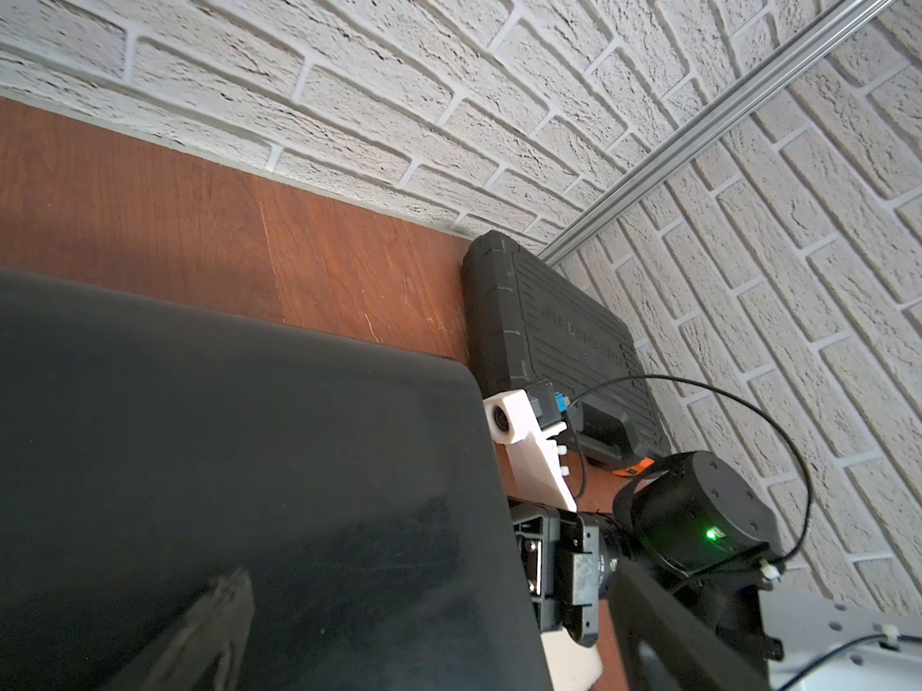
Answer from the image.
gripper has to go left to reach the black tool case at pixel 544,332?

no

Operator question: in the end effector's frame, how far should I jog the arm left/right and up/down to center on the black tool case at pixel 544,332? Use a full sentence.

Aligning the claw with the black tool case at pixel 544,332 in the end effector's frame takes 14.2 centimeters right and 11.2 centimeters down.

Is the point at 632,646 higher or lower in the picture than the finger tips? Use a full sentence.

In the picture, the point at 632,646 appears lower than the finger tips.

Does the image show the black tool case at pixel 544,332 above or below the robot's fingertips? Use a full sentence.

In the image, the black tool case at pixel 544,332 is above the robot's fingertips.

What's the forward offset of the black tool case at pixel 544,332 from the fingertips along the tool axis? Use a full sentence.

The forward offset of the black tool case at pixel 544,332 from the gripper's fingertips along the gripper's pointing direction is 39.7 centimeters.

